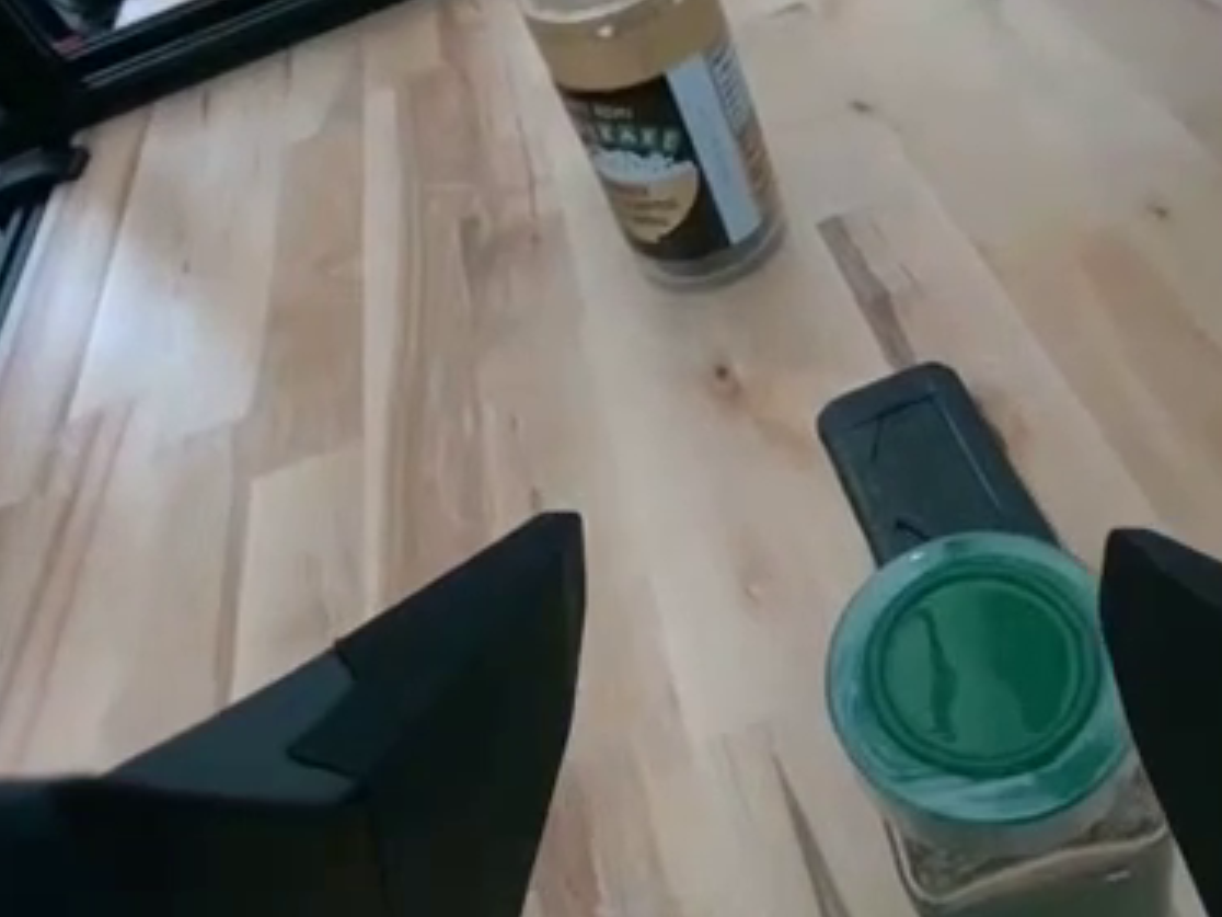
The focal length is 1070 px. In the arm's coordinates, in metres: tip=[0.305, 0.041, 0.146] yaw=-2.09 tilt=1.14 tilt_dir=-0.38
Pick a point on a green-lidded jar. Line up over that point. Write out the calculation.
Green-lidded jar: at (983, 718)
Where the gripper would land: (938, 766)
Gap right in the picture ≈ 0.007 m
Gap up in the picture ≈ 0.005 m
Picture right, in the arm's axes = (cos(yaw), sin(yaw)) = (cos(-2.09), sin(-2.09)) = (-0.496, -0.868)
Picture up, in the arm's axes = (-sin(yaw), cos(yaw)) = (0.868, -0.496)
Move = gap right · picture right + gap up · picture up = 0.007 · (-0.496, -0.868) + 0.005 · (0.868, -0.496) = (0.001, -0.009) m
New position = tip + move = (0.305, 0.041) + (0.001, -0.009) = (0.306, 0.032) m
Length of the move = √(0.001² + (-0.009)²) = 0.009 m
Lined up to begin with (within 0.02 m)? 0.009 < 0.02, so yes
